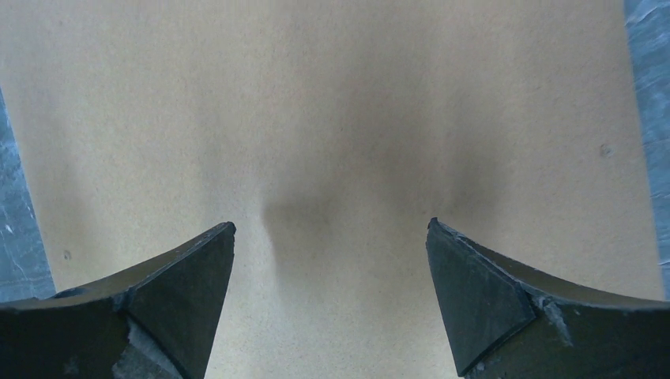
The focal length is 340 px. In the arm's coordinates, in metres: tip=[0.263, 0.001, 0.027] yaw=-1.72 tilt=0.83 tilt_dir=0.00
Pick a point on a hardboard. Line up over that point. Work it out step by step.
Hardboard: pixel (324, 121)
Going straight down, the gripper lands at: (336, 221)
Gap right in the image ≈ -0.006 m
Gap up in the image ≈ 0.050 m
Image right, in the arm's axes = (cos(yaw), sin(yaw)) = (cos(-1.72), sin(-1.72)) = (-0.149, -0.989)
Image up, in the arm's axes = (-sin(yaw), cos(yaw)) = (0.989, -0.149)
Move = gap right * image right + gap up * image up = -0.006 * (-0.149, -0.989) + 0.050 * (0.989, -0.149) = (0.050, -0.002) m
New position = tip + move = (0.263, 0.001) + (0.050, -0.002) = (0.313, -0.001) m
Length of the move = sqrt(0.050^2 + (-0.002)^2) = 0.050 m
Lined up before moving (within 0.02 m)? 0.050 >= 0.02, so no
